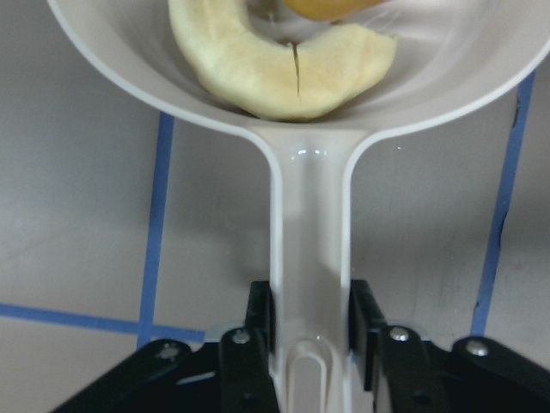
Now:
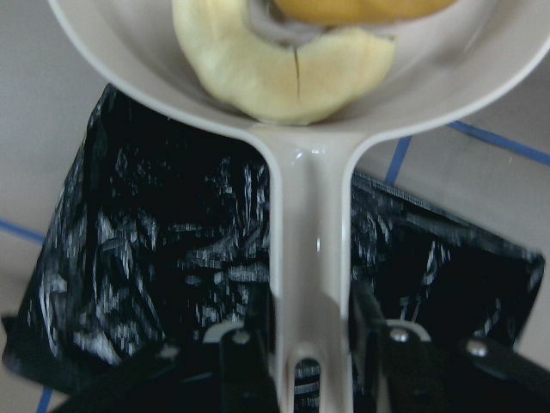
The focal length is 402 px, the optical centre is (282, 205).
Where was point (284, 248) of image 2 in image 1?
moved
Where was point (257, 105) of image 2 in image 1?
moved
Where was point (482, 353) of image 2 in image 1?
on the gripper
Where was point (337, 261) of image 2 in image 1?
moved
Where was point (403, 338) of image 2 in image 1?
on the gripper
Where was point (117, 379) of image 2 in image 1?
on the gripper
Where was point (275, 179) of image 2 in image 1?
moved
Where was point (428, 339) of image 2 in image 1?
on the gripper
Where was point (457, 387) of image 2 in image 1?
on the gripper
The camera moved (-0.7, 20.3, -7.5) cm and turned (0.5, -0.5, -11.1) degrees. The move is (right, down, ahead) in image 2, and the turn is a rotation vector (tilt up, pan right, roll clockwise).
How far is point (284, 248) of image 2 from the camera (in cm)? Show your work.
Match in image 1: it moved, so can't triangulate
Depth by eye ≈ 15.4 cm
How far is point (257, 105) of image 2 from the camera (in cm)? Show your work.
Match in image 1: it moved, so can't triangulate
Depth by eye ≈ 17.9 cm
